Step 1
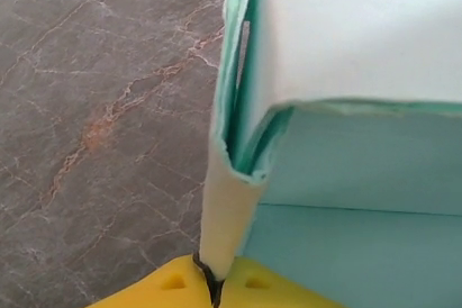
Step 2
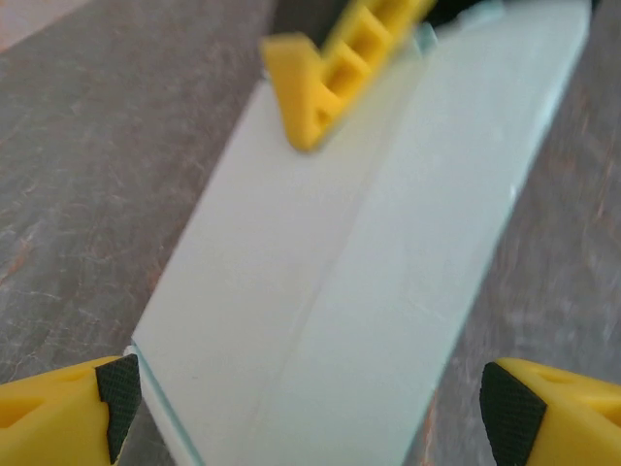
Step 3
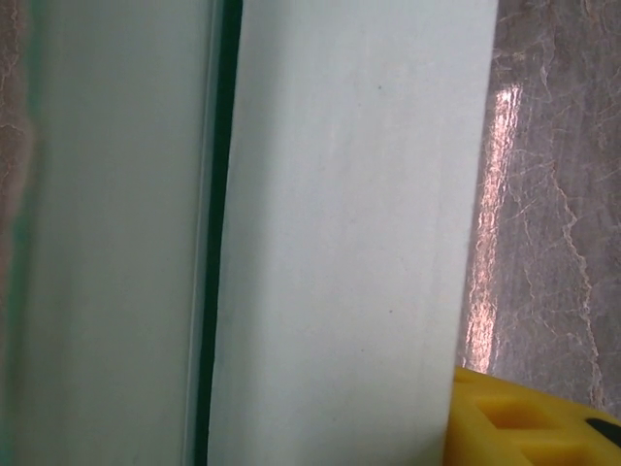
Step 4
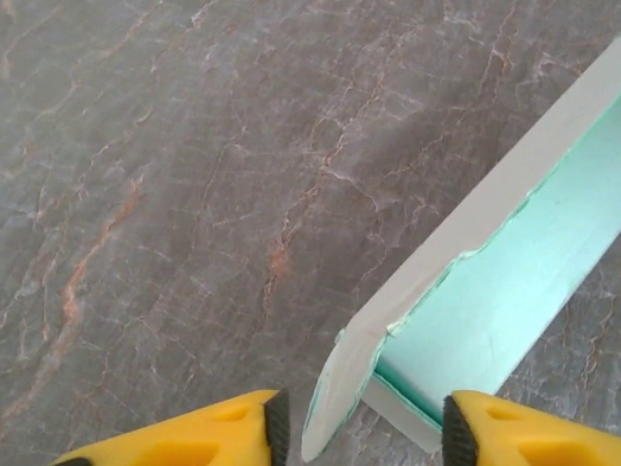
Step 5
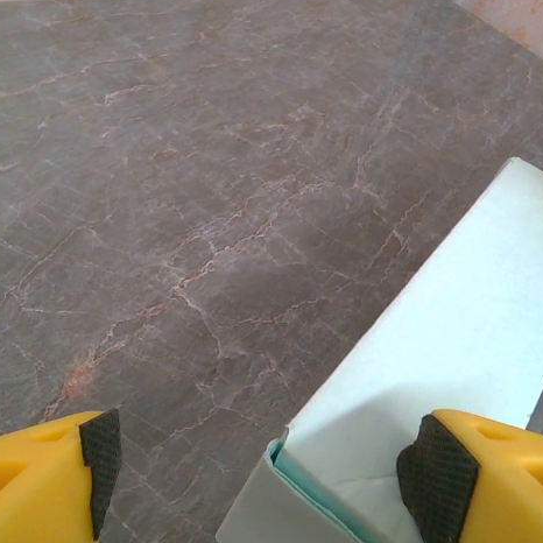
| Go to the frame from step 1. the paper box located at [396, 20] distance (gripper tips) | 6 cm |
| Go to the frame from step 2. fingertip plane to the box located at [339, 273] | 2 cm |
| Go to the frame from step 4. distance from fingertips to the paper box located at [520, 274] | 7 cm |
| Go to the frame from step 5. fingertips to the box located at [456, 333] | 6 cm |
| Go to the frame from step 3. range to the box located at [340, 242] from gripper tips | 4 cm |
